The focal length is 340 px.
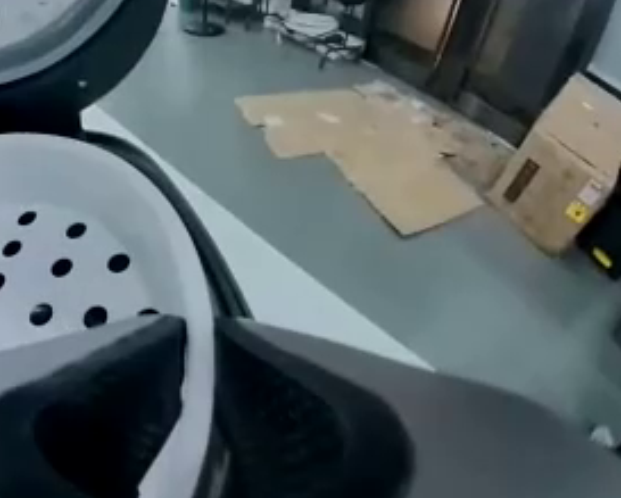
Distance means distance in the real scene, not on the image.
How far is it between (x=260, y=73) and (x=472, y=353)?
6.825 feet

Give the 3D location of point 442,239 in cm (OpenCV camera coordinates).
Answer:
(59.0, -2.6, 160.7)

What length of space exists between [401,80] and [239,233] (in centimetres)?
276.6

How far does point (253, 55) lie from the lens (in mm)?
2426

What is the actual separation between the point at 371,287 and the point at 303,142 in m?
0.87

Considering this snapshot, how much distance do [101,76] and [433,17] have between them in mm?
2862

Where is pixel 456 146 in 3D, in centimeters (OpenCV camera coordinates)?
(94.8, -60.1, 216.9)

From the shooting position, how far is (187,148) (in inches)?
61.23

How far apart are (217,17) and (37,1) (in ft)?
11.79

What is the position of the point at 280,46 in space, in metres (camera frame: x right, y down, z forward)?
(-0.178, -1.729, 2.653)

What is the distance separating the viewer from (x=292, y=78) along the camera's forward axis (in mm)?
2281

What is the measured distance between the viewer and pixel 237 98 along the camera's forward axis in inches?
76.53

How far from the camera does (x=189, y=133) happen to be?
1627 millimetres

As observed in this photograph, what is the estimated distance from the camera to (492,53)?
215.7 cm

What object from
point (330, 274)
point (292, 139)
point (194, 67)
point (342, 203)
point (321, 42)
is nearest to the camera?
point (330, 274)

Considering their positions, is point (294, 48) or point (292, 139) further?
point (294, 48)

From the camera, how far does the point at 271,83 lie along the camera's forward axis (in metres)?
2.18

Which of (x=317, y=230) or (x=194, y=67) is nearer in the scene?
(x=317, y=230)

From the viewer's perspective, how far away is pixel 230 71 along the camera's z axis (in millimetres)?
2165

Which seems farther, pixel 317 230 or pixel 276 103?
pixel 276 103

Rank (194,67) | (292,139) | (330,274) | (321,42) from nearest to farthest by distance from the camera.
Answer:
1. (330,274)
2. (292,139)
3. (194,67)
4. (321,42)

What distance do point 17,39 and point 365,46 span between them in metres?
3.12

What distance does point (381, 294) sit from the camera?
1343 mm
